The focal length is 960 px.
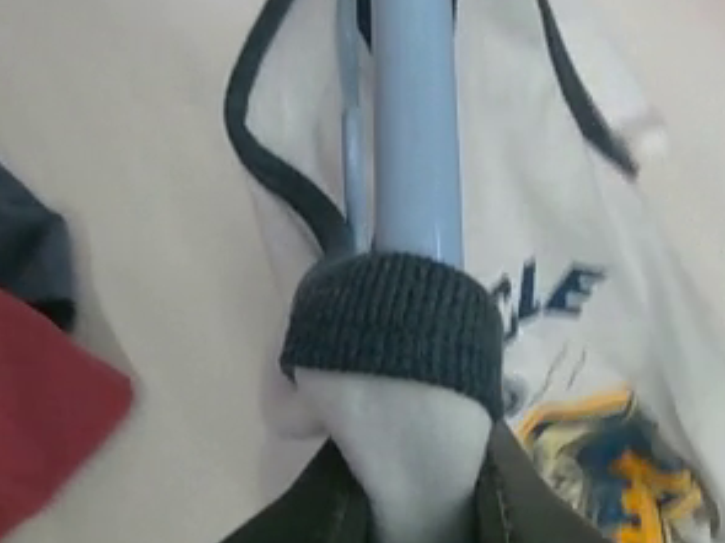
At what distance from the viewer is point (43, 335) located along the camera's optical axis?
0.43 meters

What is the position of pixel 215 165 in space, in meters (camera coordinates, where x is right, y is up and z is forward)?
(-0.077, 0.055, 0.513)

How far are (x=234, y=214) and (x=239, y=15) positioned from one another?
120mm

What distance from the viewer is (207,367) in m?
0.48

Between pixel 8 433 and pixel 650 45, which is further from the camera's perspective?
pixel 650 45

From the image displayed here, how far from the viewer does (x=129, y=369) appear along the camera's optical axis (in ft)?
1.56

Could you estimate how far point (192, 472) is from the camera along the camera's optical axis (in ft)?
1.51

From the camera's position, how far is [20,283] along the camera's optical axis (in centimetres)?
45.1

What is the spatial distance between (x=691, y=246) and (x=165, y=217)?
284mm

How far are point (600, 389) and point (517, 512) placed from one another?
1.077 feet

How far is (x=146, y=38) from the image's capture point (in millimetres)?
534

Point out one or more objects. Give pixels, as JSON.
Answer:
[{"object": "light-blue hanger", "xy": [411, 8]}]

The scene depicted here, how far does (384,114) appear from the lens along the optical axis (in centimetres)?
13.2

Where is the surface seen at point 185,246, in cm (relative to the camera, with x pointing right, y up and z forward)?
(-9.0, 1.2, 49.8)

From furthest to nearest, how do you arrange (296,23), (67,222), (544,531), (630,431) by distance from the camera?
(67,222) > (630,431) > (296,23) > (544,531)

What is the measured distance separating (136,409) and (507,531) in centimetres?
39.9

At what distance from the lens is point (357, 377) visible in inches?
4.38

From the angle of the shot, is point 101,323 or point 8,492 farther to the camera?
point 101,323
